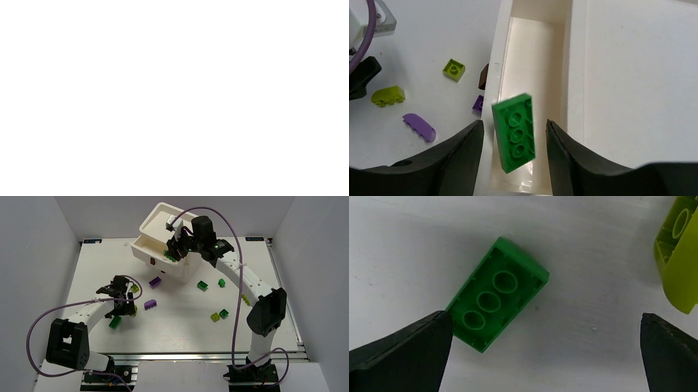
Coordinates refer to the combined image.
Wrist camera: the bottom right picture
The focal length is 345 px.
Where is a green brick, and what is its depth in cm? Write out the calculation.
Pixel: (498, 294)
Endpoints: (469, 277), (517, 314)
Apparent size = √((517 - 469)² + (314 - 277)²) = 61 px
Real size ≈ 3.1 cm
Distance = focal length × real size / apparent size = 345 × 3.1 / 61 = 17.5 cm
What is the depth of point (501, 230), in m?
0.17
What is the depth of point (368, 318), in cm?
21.3
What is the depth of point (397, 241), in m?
0.18
